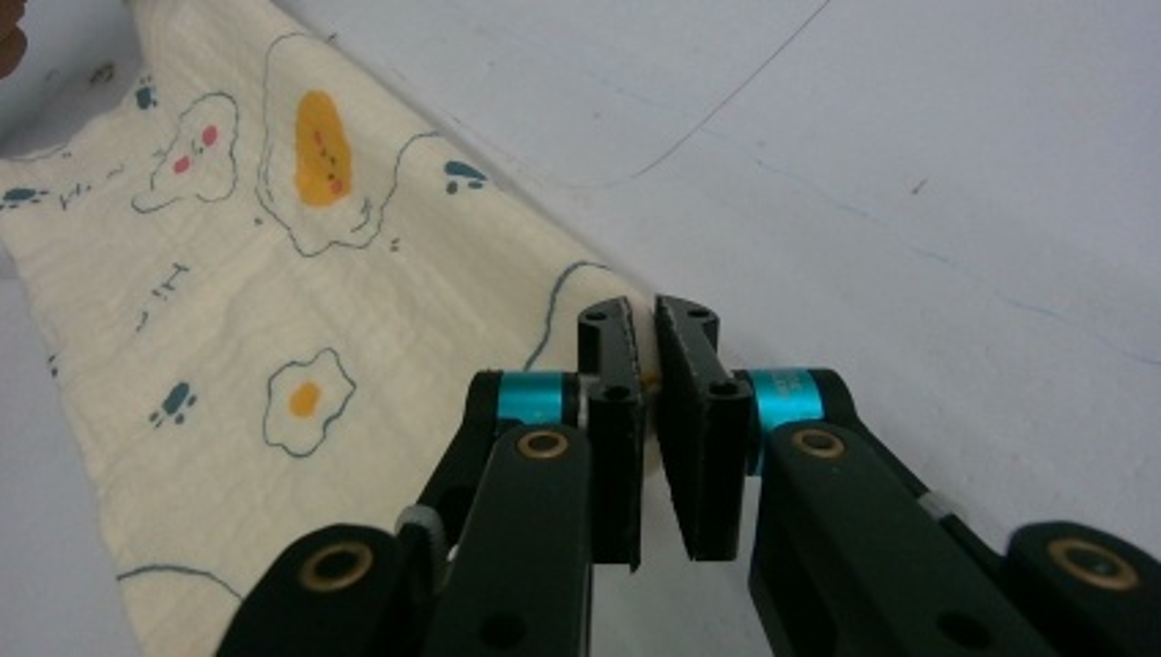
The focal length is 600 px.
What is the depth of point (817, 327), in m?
0.12
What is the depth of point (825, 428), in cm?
7.2
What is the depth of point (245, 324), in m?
0.18
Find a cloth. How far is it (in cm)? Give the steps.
Pixel: (283, 266)
Endpoints: (88, 473), (417, 116)
Span in pixels = √((417 - 88)² + (473 - 116)²) = 485 px
True span ≈ 14.5 cm
Depth = focal length × true span / span in pixels = 600 × 14.5 / 485 = 17.9 cm
